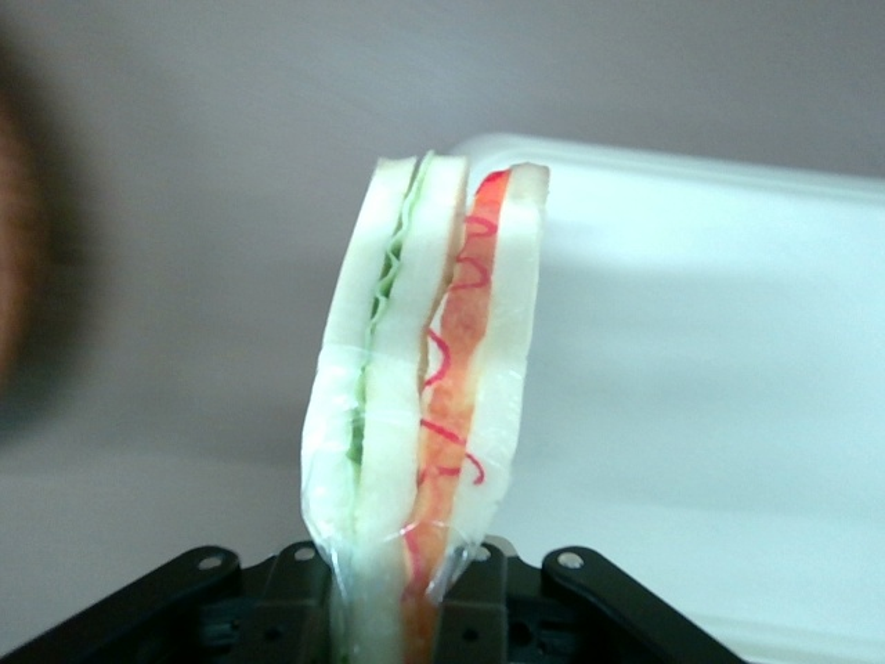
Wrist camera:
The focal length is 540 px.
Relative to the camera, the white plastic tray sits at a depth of 278 millimetres.
